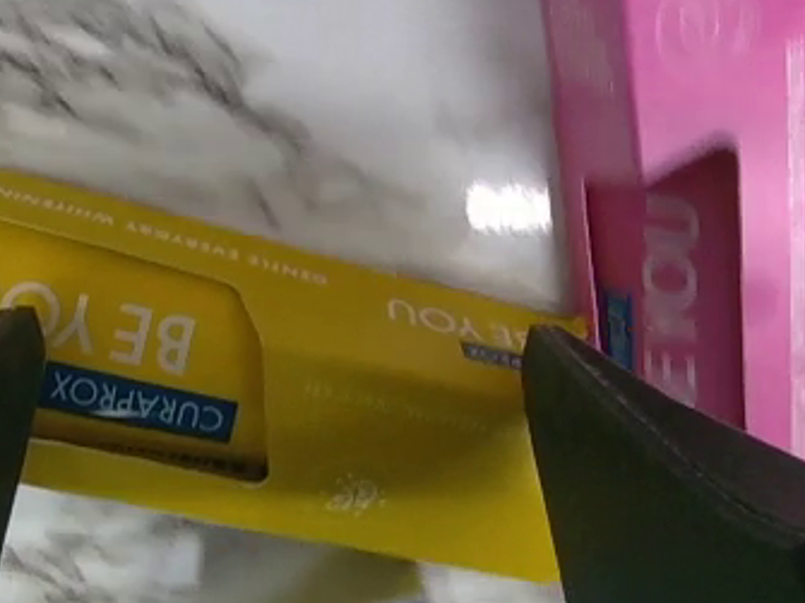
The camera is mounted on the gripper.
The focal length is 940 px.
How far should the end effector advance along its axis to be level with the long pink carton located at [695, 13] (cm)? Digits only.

2.4

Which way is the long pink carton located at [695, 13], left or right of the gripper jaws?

right

